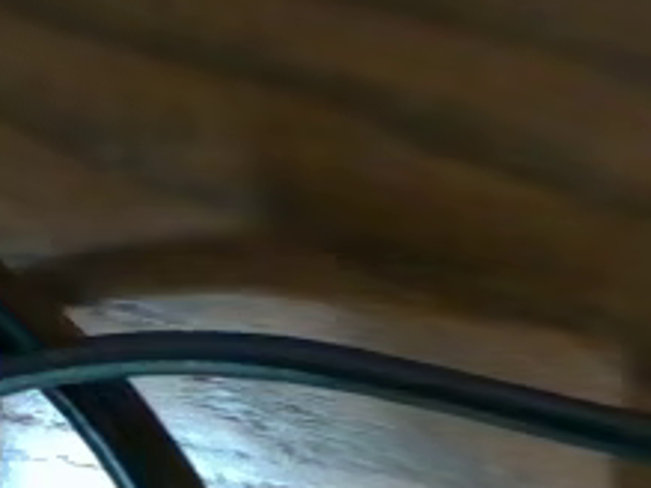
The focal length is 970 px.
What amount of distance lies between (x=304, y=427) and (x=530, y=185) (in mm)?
34

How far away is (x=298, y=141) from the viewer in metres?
0.096

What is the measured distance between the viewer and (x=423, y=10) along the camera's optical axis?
0.095m

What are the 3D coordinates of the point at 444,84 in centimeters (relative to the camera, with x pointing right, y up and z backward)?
(1.1, 1.5, -9.6)

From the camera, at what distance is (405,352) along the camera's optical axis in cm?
10.3

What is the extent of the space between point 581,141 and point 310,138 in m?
0.026

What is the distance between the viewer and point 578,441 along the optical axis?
4.14 inches

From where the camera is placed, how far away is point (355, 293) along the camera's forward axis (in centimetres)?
10.1

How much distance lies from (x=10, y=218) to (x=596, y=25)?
59mm

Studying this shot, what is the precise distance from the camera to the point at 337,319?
10.1 centimetres

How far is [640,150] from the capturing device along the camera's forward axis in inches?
3.92

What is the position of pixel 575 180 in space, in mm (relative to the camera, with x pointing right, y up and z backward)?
(23, 6, -100)

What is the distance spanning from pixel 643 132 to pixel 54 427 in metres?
0.066

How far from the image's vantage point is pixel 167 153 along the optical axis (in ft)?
0.314

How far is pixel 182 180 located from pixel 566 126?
0.037 metres

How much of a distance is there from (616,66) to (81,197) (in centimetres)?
5.2

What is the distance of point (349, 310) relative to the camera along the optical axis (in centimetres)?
10.1

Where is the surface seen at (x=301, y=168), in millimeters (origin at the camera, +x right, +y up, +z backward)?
(-3, 7, -97)
